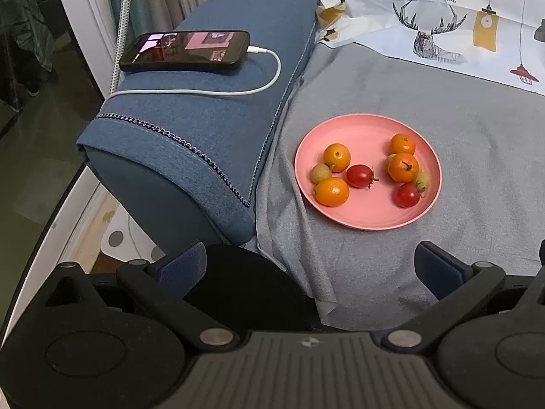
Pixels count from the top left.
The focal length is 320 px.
need width of the pink plate near column 365, row 133
Report lengths in mm. Tell me briefly. 200 mm or so.
What depth would a depth sensor at the camera report for the phone near column 214, row 51? Report lengths in mm. Tell me briefly. 352 mm, roughly.
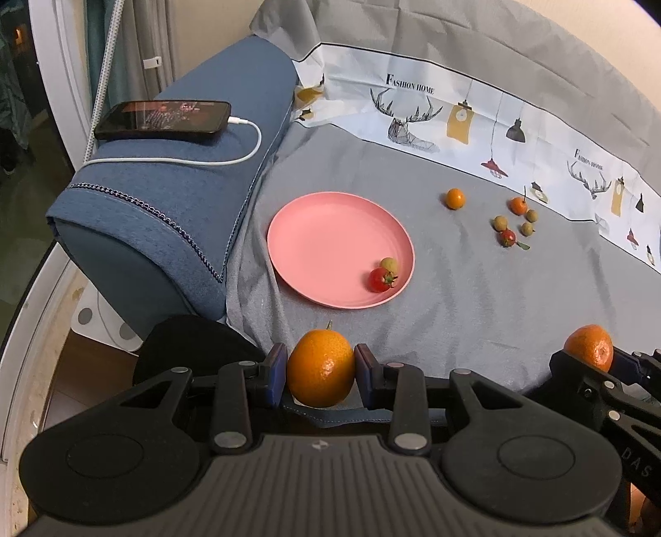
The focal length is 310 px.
What depth would a depth sensor at the camera report for the blue cushion near column 177, row 215? Report lengths in mm. Tell me briefly. 257 mm, roughly.
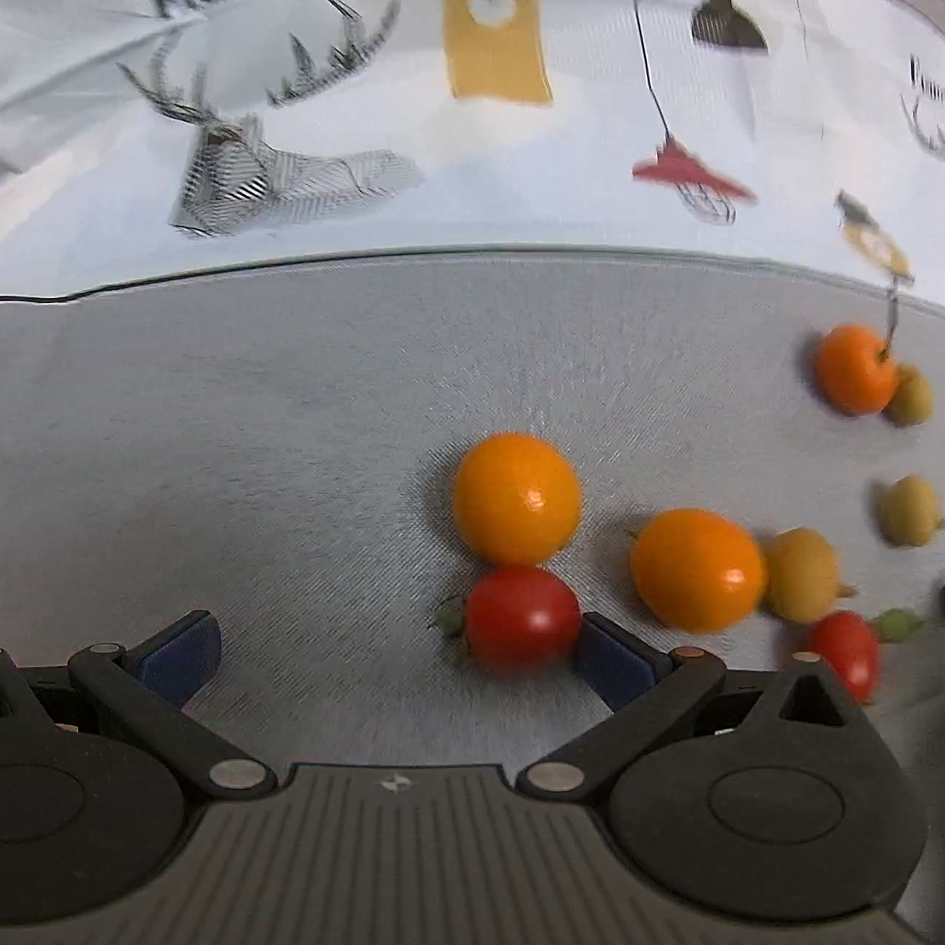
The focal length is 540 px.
What depth would a depth sensor at the camera report for the red tomato near column 521, row 615? Report lengths in mm. Tell me briefly. 132 mm, roughly.
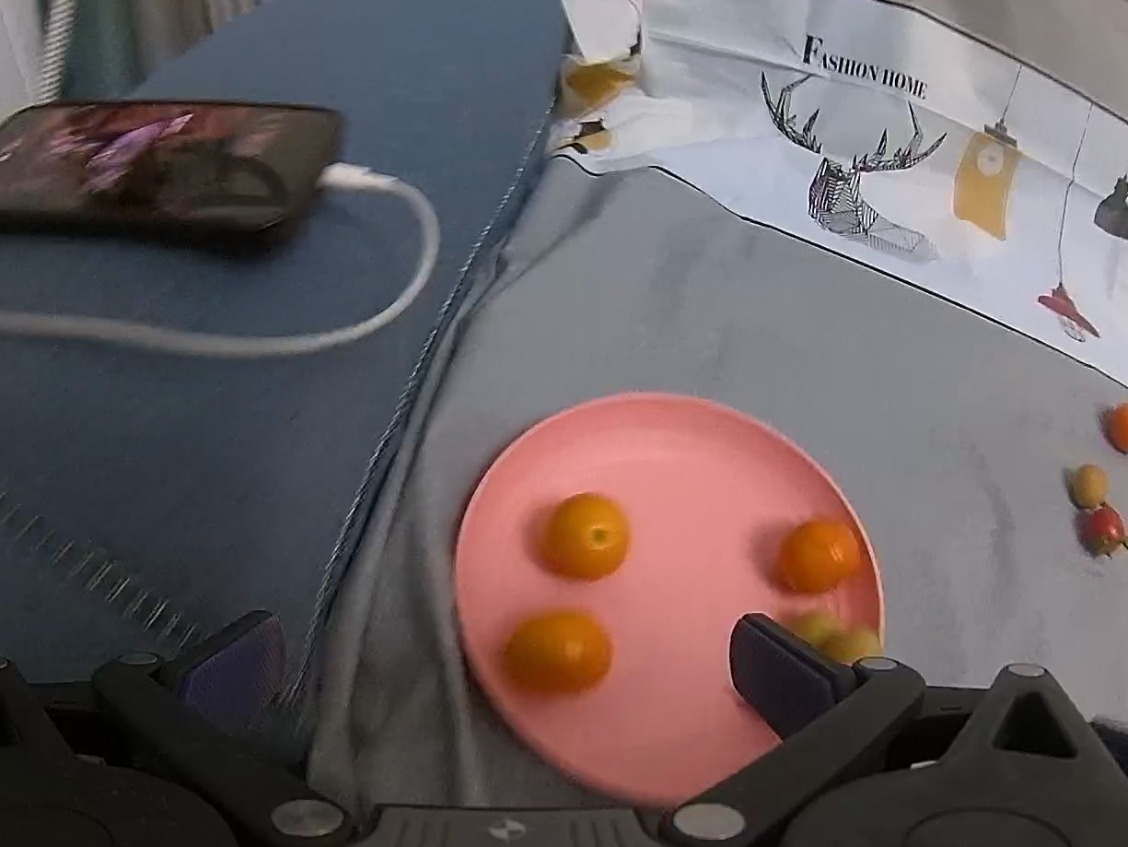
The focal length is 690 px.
What depth would a depth sensor at the camera report for the phone near column 185, row 171? Report lengths in mm. Tell me briefly. 204 mm, roughly.
